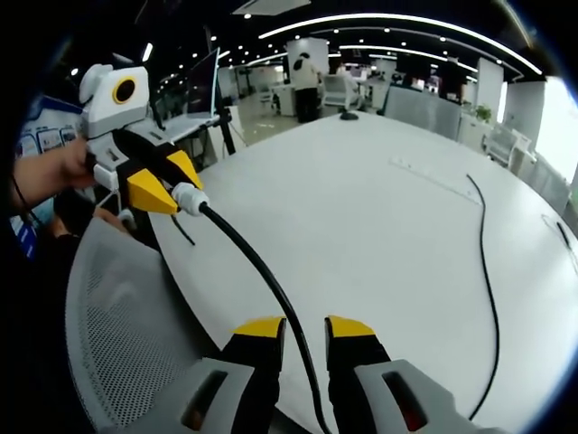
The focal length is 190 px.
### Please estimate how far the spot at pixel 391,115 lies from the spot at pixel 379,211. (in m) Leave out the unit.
0.943

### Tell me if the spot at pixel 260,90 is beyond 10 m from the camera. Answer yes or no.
no

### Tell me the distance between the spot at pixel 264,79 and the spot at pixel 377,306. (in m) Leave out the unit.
6.066

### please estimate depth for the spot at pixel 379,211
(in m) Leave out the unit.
0.347

